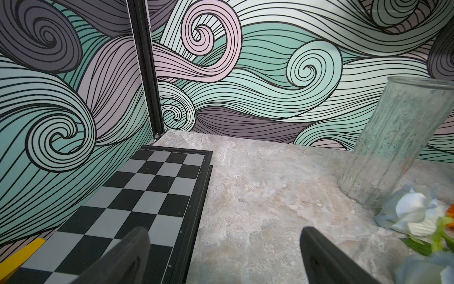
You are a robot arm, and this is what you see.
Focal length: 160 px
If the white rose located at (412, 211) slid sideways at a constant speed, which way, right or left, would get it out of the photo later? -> left
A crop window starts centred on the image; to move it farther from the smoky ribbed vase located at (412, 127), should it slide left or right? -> left
